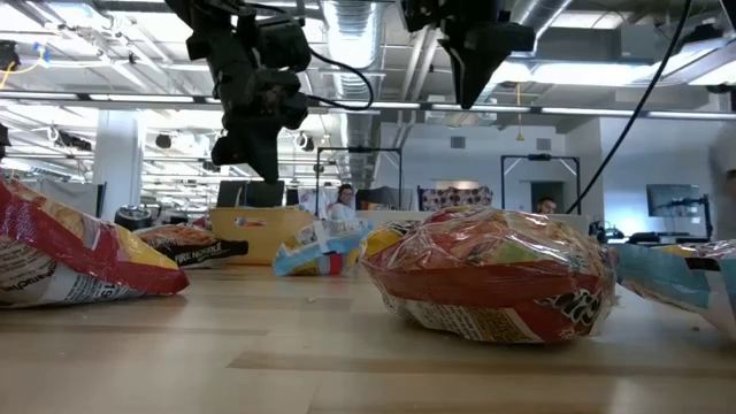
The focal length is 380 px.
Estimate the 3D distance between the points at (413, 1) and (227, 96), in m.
0.245
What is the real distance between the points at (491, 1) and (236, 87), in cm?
30.0
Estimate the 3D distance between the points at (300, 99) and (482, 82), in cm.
23.6
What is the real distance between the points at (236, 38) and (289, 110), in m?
0.110
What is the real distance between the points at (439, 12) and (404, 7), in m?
0.038
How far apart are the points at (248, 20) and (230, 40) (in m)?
0.036
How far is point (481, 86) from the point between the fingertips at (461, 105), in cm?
3.9
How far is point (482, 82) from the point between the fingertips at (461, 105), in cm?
4.4
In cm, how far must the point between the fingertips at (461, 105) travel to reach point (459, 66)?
4.5
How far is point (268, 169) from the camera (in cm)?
45.4
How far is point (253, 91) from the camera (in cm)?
39.9
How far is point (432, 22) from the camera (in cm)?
37.7
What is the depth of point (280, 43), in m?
0.496
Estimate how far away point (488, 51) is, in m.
0.330
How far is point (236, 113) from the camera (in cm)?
47.0
